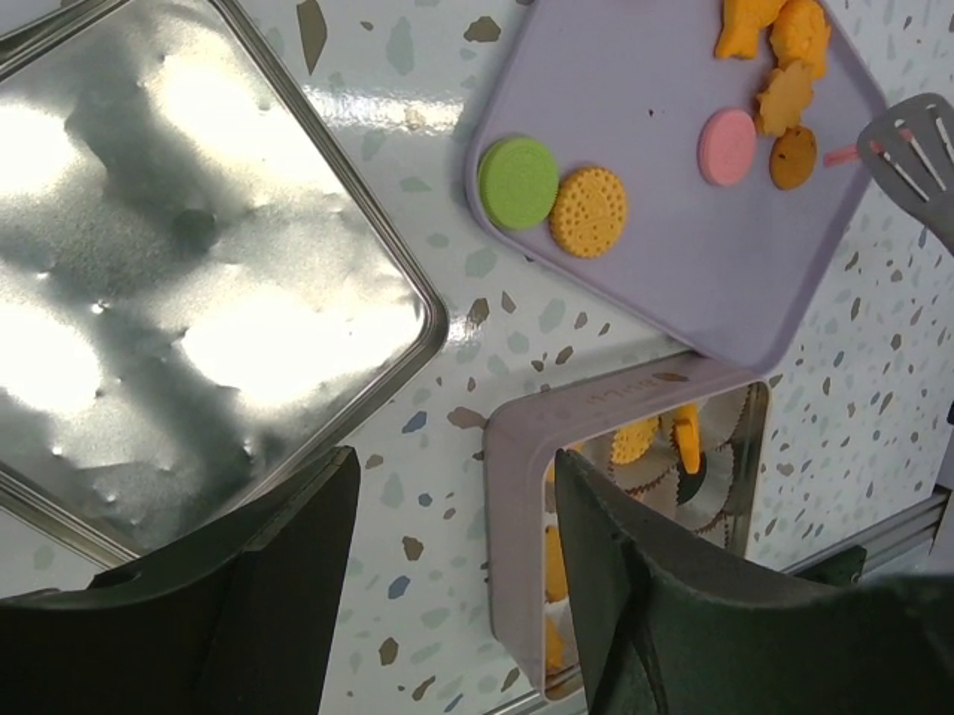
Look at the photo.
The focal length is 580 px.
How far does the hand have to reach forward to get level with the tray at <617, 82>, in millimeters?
The forward distance from the fingertips along the tool axis to the tray at <617, 82> is 231 mm.
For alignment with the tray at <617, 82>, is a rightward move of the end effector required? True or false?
True.
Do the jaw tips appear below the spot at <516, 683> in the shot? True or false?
False.
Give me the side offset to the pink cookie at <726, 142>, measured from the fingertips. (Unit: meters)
Centering the tool tip on the pink cookie at <726, 142> calls for a sideways translation of 0.154 m to the right.
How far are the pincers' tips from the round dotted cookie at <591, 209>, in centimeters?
Measured at the fingertips, my distance to the round dotted cookie at <591, 209> is 19.9 cm.
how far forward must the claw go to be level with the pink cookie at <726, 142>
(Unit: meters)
In the pointing direction, the distance still to close between the jaws and the pink cookie at <726, 142> is 0.248 m.
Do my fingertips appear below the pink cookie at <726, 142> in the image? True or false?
True.
